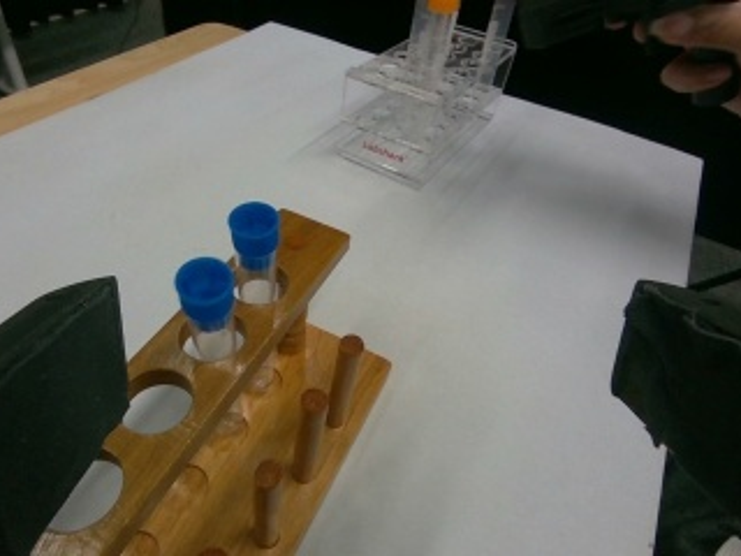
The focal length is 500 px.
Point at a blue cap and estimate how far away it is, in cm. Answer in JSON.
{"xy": [204, 276], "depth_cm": 14.2}
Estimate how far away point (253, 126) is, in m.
0.445
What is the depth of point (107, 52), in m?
1.973
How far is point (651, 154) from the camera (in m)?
0.464
